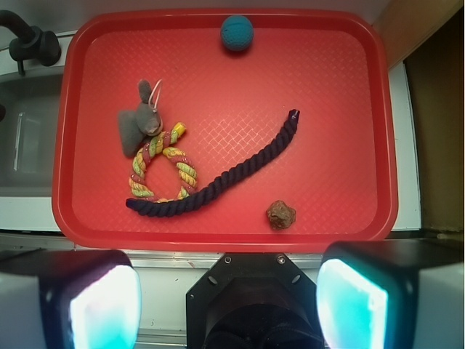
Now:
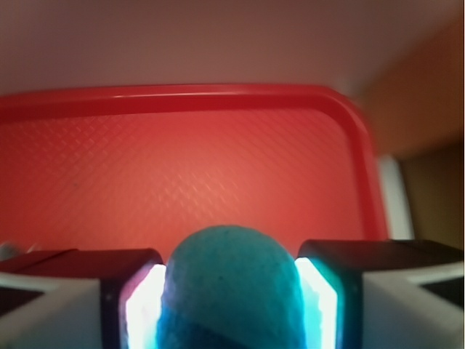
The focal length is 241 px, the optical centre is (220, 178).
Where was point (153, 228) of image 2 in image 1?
[222, 100]
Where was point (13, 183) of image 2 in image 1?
[136, 66]
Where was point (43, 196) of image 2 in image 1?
[155, 75]
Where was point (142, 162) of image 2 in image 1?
[219, 58]
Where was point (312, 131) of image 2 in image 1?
[341, 47]
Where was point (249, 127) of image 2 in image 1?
[294, 40]
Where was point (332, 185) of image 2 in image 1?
[352, 86]
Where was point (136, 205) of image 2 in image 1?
[213, 85]
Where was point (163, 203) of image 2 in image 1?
[230, 85]
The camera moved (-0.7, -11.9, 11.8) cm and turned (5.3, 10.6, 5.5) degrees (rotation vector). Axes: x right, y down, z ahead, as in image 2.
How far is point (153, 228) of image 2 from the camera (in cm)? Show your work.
Same point in image 1: (222, 100)
Lens distortion: small
Corrected for the turn = (222, 100) rotated by (-5.3, -10.6, -5.5) degrees = (171, 125)
Shift in y = 125 - 228 = -103 px
Pixels from centre = 125 - 178 = -53 px
Depth = (focal length * move down - pixels from centre * move ahead) / shift = (241 * (-11.9) - (-53) * 11.8) / (-103) = (-2867.9 - (-625.4)) / (-103) = -2242.5 / (-103) = 21.8 cm
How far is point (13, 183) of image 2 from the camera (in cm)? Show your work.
Same point in image 1: (136, 66)
Lens distortion: too large to triangulate
Depth ≈ 20.5 cm
